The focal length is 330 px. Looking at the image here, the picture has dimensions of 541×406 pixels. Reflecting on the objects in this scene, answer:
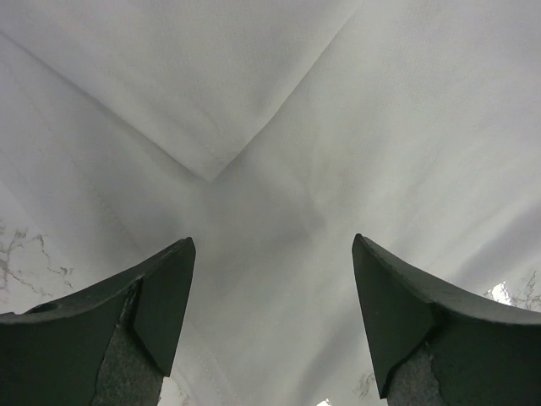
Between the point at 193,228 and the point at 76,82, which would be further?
the point at 193,228

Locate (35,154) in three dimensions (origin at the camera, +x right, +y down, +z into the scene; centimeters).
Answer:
(-9.7, -2.0, 13.2)

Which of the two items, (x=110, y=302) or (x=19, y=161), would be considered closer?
(x=110, y=302)

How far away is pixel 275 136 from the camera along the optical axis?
0.497 ft

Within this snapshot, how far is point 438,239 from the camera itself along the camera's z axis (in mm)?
188

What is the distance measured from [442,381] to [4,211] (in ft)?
0.543

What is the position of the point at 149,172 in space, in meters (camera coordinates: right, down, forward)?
(-0.055, -0.014, 0.144)

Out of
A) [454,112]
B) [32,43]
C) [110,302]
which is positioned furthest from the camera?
[454,112]

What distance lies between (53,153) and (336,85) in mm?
124

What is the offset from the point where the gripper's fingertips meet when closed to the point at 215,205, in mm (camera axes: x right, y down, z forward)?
(-26, -18, 5)

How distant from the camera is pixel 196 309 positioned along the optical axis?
16.7 centimetres

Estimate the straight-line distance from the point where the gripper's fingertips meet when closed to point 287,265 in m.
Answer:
0.027

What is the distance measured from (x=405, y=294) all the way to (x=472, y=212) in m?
0.127

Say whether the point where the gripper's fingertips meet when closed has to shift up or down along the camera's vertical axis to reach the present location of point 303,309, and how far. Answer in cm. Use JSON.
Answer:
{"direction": "down", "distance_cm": 3.9}

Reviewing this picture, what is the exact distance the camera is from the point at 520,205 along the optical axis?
0.637 feet

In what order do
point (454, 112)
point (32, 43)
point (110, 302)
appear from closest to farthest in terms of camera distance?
1. point (110, 302)
2. point (32, 43)
3. point (454, 112)

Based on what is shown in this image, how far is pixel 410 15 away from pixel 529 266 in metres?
0.173

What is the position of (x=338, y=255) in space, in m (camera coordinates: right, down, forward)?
(0.034, 0.027, 0.176)

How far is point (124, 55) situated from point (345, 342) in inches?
7.27

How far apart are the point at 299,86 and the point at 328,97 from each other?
0.015 metres

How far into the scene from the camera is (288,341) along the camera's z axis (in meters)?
0.185

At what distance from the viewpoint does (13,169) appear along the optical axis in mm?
132

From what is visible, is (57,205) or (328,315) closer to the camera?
(57,205)

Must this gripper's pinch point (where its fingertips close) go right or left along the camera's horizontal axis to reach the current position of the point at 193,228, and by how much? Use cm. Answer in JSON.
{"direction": "left", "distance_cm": 3.7}

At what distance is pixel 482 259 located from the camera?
200mm

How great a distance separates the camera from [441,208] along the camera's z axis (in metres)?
0.183

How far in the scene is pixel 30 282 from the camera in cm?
14.6
